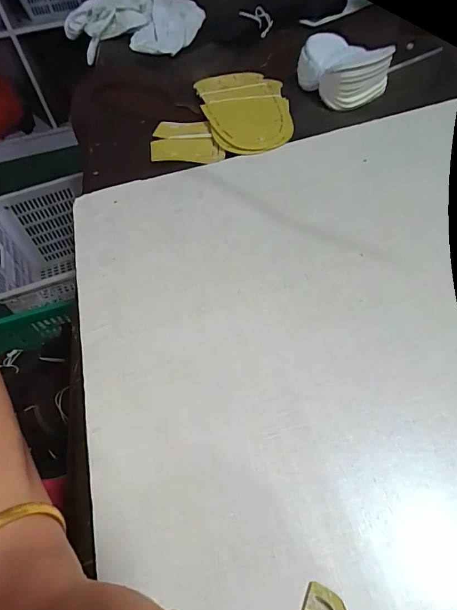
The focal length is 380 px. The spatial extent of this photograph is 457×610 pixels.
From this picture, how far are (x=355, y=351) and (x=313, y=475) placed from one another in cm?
9.2

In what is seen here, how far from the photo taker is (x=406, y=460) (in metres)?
0.22

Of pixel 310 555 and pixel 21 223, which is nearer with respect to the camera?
pixel 310 555

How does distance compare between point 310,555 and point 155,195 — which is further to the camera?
point 155,195

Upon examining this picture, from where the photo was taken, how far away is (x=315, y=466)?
0.741 feet

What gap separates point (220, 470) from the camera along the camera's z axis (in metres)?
0.23

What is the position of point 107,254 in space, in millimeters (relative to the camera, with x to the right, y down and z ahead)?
(-110, -45, 343)

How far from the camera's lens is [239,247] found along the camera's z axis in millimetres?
337

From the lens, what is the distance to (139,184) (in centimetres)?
40.1

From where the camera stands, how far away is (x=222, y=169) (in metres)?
0.41

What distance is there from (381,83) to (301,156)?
0.576 ft

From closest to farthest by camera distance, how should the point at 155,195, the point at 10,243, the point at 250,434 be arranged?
the point at 250,434 < the point at 155,195 < the point at 10,243

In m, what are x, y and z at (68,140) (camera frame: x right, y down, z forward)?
(-0.789, -0.811, 1.872)

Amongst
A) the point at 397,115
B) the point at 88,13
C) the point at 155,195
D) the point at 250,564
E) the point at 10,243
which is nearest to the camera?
the point at 250,564

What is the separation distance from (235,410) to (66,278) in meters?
0.86

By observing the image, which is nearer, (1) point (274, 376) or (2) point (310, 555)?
(2) point (310, 555)

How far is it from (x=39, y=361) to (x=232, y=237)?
2.618 feet

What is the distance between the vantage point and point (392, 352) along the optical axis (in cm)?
26.9

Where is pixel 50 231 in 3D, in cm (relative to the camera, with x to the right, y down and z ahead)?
(-62.4, -25.7, 132.8)

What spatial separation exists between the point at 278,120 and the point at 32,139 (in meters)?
1.85

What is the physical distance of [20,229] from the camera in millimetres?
1279

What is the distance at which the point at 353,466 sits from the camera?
22.4 cm

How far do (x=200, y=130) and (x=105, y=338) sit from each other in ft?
0.95
